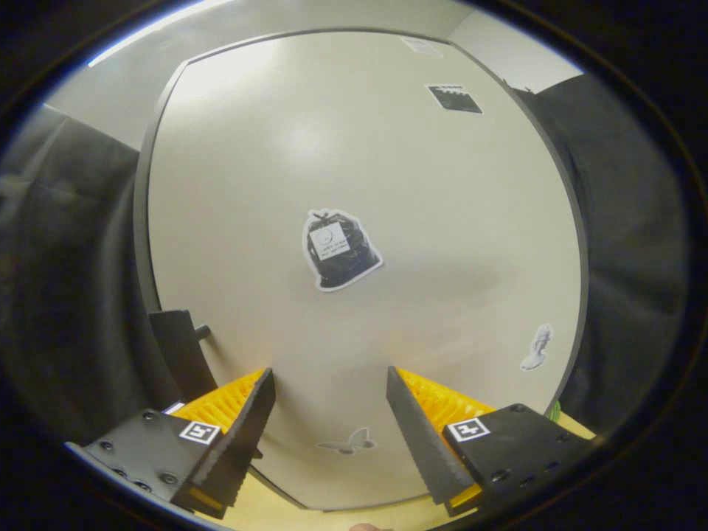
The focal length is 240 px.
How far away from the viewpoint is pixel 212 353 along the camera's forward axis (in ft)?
0.421

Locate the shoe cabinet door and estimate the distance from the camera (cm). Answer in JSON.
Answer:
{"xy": [368, 184], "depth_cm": 13.1}

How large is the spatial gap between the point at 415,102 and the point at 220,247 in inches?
6.98

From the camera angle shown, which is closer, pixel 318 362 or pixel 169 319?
pixel 169 319

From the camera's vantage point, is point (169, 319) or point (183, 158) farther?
point (183, 158)

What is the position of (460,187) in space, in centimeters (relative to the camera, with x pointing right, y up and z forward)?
(6.6, 5.5, 13.3)

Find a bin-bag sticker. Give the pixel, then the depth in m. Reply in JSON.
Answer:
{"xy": [340, 248], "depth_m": 0.130}

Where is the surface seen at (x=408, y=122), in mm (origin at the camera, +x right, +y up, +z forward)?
(38, 109, 132)

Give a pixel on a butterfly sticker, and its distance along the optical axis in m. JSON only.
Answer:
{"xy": [349, 448], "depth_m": 0.132}

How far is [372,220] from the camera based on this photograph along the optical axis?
0.131 m

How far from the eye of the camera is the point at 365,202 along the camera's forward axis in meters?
0.130

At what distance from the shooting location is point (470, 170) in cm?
13.3

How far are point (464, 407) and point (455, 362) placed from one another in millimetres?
51

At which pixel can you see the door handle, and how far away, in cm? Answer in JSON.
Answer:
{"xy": [181, 352], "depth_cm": 9.0}

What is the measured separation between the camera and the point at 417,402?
93mm

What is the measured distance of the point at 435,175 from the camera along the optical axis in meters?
0.132

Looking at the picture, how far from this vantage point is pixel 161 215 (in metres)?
0.128

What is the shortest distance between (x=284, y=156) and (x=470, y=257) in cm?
13.2

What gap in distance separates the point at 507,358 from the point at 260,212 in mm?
198

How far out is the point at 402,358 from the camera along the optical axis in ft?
0.431
